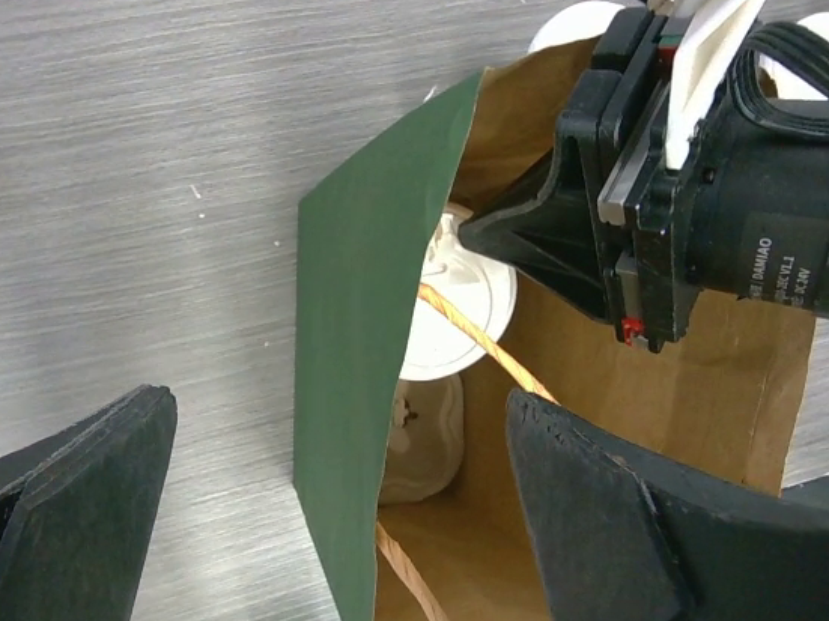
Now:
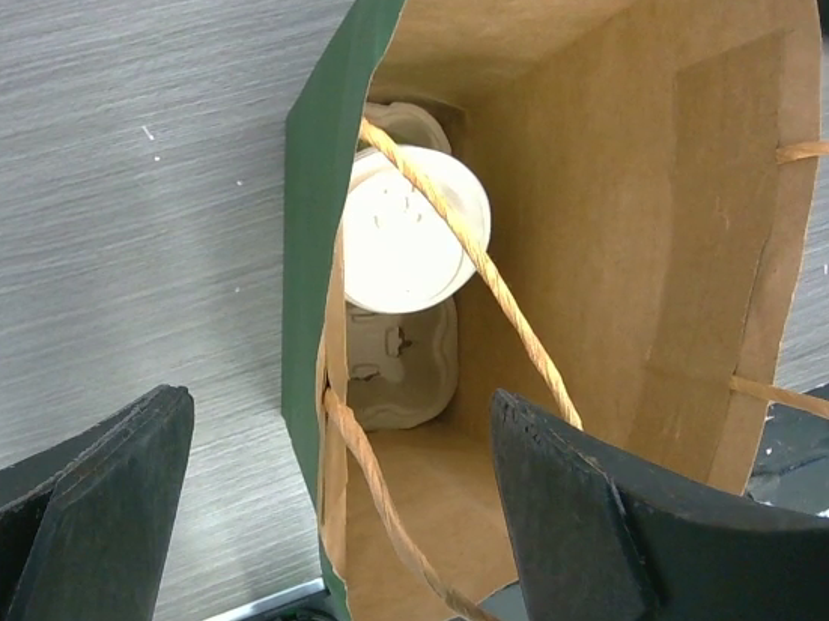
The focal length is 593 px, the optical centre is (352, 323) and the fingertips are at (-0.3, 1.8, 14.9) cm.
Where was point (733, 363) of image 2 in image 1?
[741, 471]
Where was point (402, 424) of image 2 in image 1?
[410, 498]
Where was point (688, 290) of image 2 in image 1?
[699, 395]
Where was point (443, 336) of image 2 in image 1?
[449, 411]
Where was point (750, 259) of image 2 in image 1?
[757, 377]
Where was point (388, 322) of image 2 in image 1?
[396, 391]
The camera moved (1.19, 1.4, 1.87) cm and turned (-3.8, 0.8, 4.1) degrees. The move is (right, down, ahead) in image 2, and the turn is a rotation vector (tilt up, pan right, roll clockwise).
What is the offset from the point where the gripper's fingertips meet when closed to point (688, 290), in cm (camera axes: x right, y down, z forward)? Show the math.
Same point in image 1: (699, 395)
Lens distortion: small
With the camera's turn undone = (699, 395) rotated by (3.8, -0.8, -4.1) degrees = (689, 331)
Disparity in y = 331 - 290 = 41 px
Pixels from centre = 331 - 323 = 8 px
Depth = (focal length * move down - pixels from centre * move ahead) / disparity = (593 * 1.4 - 8 * 1.87) / 41 = (830.2 - 14.96) / 41 = 815.24 / 41 = 19.9 cm
Right of the camera = (x - centre x) * depth / focal length = (688 - 352) * 19.9 / 593 = 11.3 cm
Down from the camera = (y - centre y) * depth / focal length = (290 - 323) * 19.9 / 593 = -1.1 cm
From the fingertips = (right, down, depth) - fingertips = (11.3, -1.1, 19.9) - (-0.3, 1.8, 14.9) = (11.6, -2.9, 5.0) cm
Between the fingers? no
